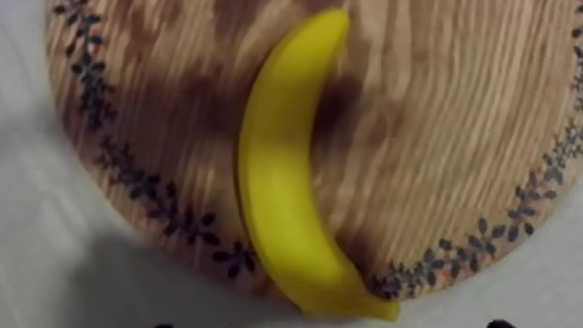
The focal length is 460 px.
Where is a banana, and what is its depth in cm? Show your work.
Pixel: (284, 194)
Edges: (282, 42), (330, 314)
Apparent size = √((330 − 282)² + (314 − 42)²) = 276 px
Real size ≈ 13.5 cm
Distance = focal length × real size ÷ apparent size = 460 × 13.5 ÷ 276 = 22.5 cm
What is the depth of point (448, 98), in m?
0.231
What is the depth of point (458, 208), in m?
0.240
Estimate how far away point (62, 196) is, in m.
0.236
